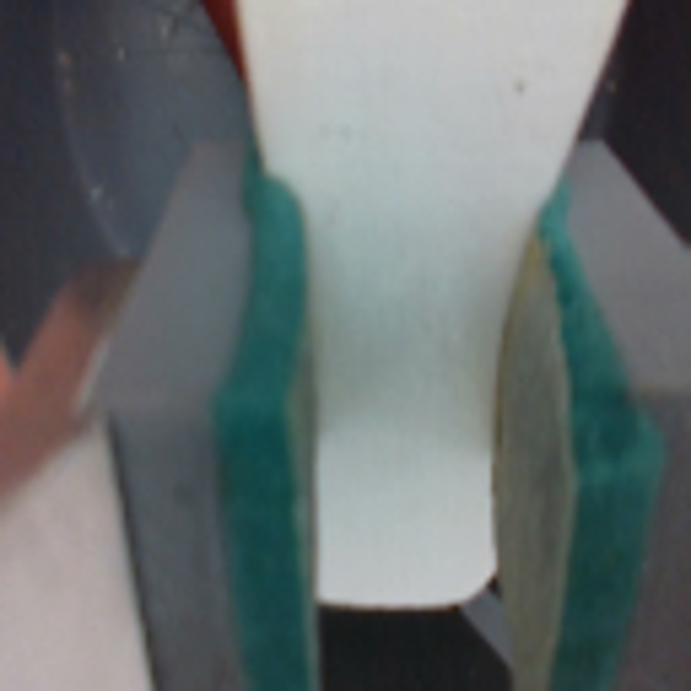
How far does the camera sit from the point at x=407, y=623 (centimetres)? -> 24.3 cm.
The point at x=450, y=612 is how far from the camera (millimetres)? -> 243 mm.
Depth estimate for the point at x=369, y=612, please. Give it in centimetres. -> 24.2 cm.
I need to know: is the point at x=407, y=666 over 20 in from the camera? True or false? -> False.
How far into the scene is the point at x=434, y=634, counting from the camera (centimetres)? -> 24.4 cm.
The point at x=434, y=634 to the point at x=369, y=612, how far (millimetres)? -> 25 mm.
